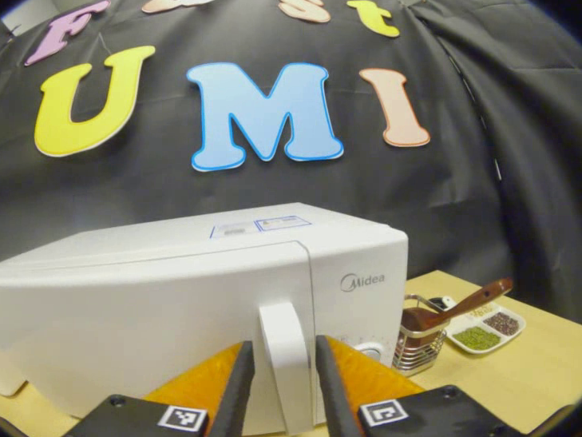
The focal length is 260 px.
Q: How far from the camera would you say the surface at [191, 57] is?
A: 48.7 cm
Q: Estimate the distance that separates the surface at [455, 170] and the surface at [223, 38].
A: 80.7 cm
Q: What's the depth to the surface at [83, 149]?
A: 41.1 cm
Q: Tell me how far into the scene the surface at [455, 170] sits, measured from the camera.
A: 67.6 cm
